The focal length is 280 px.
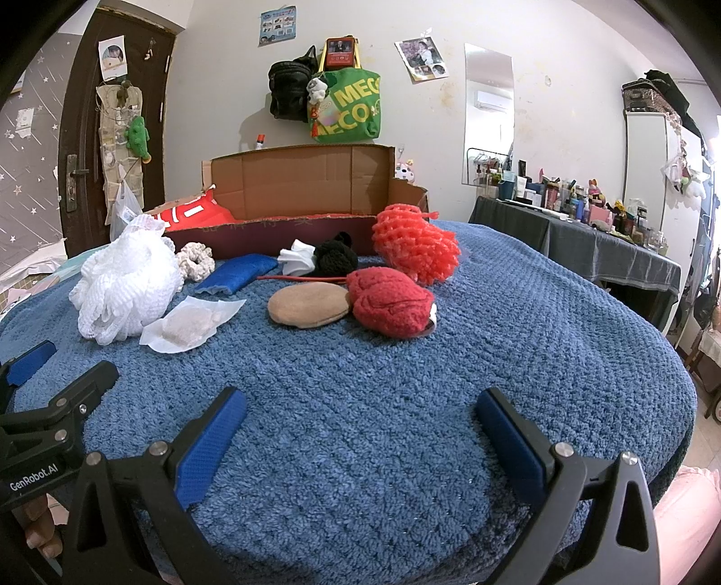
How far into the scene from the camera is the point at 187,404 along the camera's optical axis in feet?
0.320

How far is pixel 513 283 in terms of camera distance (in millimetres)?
223

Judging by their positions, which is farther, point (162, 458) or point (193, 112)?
point (193, 112)

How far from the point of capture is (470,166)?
1.223 m

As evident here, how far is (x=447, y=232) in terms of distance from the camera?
20.2 cm

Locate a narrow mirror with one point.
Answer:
(489, 117)

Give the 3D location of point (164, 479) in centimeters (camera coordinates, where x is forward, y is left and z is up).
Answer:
(4.8, 5.1, -4.3)

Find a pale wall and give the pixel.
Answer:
(563, 68)

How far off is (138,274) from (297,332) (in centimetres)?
10.6

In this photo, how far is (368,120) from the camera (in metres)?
1.025

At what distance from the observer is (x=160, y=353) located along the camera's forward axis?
0.416ft

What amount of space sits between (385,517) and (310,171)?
51.7cm

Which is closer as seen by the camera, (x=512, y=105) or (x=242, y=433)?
(x=242, y=433)

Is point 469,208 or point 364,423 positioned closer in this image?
point 364,423

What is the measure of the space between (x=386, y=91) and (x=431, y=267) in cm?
135.6

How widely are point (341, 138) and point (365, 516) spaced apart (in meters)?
1.346

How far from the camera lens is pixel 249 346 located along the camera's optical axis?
0.459 feet

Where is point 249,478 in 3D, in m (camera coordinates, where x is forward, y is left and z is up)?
(0.072, 0.036, -0.054)

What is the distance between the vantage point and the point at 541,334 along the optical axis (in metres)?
0.149

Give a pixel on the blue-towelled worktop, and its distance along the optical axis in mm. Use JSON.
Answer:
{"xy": [450, 360], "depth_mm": 131}
